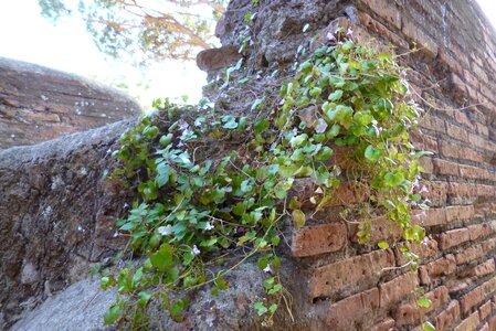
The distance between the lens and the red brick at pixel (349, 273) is 742 millimeters.
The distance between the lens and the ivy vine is 720 millimeters.
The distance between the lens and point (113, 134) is 909 millimeters.
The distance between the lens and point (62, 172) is 939 millimeters.
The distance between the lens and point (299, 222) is 673 millimeters.
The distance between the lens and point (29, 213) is 966 millimeters.
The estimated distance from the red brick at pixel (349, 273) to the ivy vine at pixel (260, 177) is 194 millimeters.
